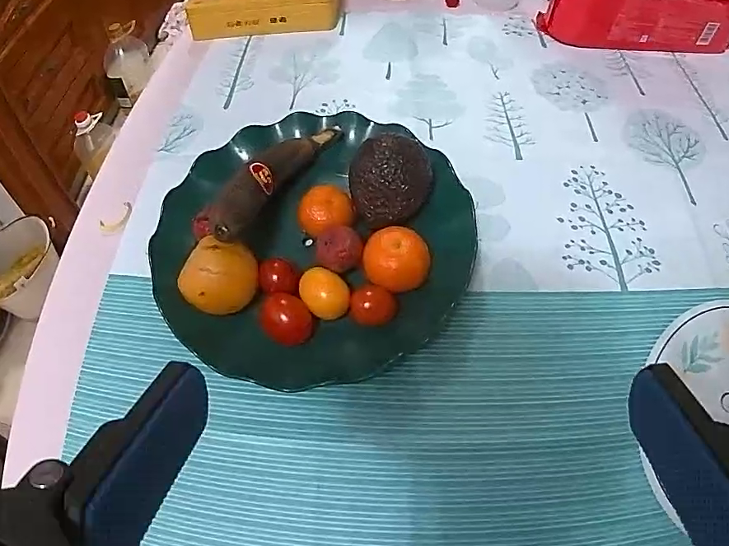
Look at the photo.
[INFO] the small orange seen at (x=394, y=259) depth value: 327 mm
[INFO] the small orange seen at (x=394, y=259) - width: 44 mm
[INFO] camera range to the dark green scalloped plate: 314 mm
